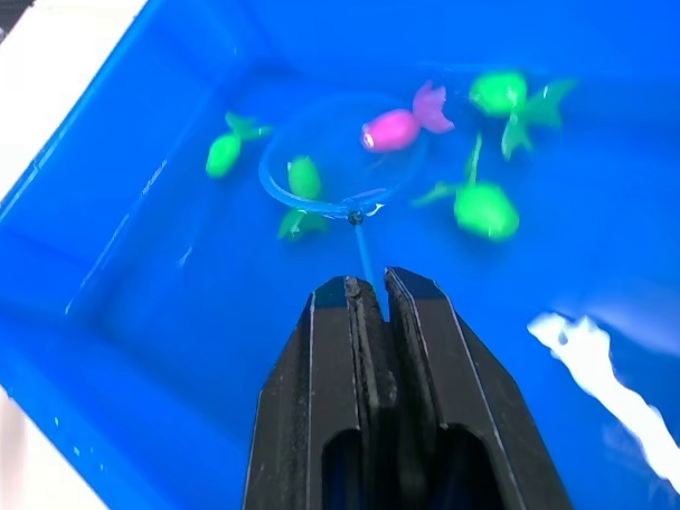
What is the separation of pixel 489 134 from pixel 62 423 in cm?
17.3

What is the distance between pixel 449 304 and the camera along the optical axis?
7.4 centimetres

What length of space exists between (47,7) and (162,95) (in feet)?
1.133

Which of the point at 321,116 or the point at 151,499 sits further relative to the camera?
the point at 321,116

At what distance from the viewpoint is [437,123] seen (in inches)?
7.03

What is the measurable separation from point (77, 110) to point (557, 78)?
0.201 m

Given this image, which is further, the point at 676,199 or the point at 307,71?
the point at 307,71

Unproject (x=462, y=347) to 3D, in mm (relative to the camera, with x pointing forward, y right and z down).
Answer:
(66, 18, 14)

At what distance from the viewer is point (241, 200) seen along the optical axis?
0.700 feet

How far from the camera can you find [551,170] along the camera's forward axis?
157 mm

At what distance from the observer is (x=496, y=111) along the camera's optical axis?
0.549 feet

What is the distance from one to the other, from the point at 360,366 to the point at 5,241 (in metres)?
0.185

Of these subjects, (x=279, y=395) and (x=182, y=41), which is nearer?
(x=279, y=395)

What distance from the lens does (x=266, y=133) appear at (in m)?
0.223

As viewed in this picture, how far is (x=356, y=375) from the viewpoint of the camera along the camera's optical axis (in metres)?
0.063

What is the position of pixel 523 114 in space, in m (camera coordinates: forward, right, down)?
(0.165, 0.070, -0.053)

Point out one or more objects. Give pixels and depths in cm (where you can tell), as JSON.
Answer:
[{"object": "pink fish", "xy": [393, 128], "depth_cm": 17.6}, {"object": "green fish", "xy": [303, 179], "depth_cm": 18.0}, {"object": "small blue net", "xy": [337, 168]}]

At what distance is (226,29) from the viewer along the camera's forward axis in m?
0.232
